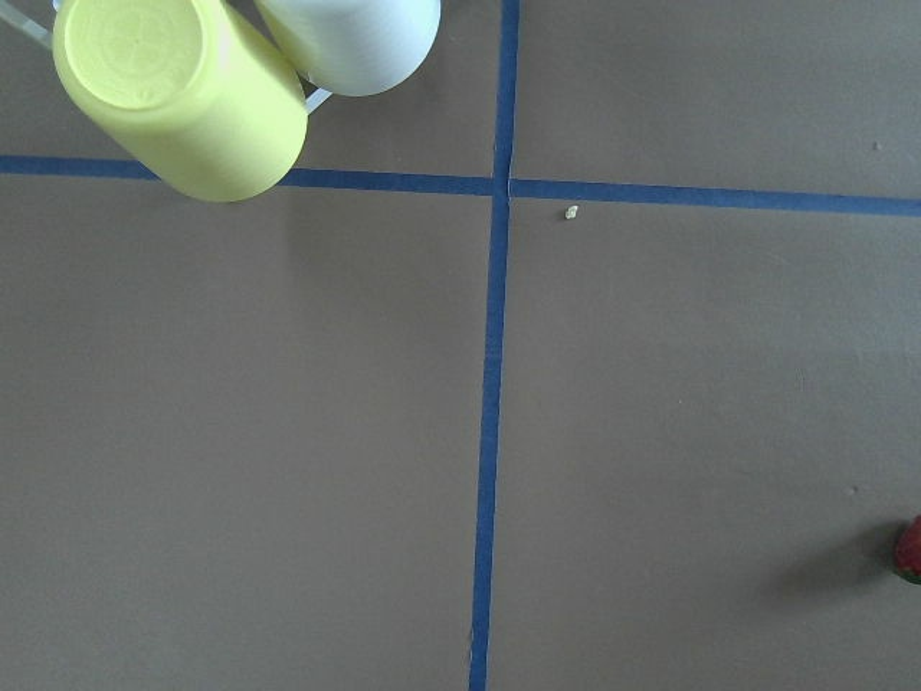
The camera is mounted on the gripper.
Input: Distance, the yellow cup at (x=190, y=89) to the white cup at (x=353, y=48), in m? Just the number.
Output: 0.066
